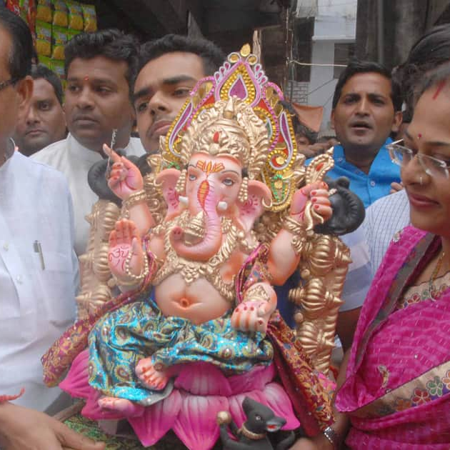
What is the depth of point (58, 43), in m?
5.83
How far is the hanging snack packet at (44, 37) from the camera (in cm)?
567.6
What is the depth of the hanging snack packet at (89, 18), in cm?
607.0
